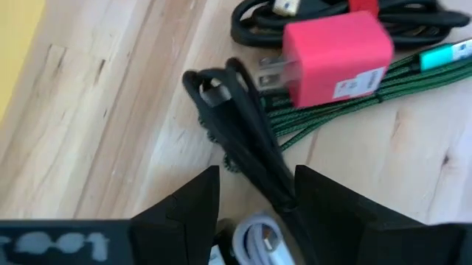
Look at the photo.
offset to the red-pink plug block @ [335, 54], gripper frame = 0.03m to the right, 0.05m up, 0.01m forward
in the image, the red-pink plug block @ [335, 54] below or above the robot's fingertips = above
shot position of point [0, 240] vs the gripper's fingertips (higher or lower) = lower
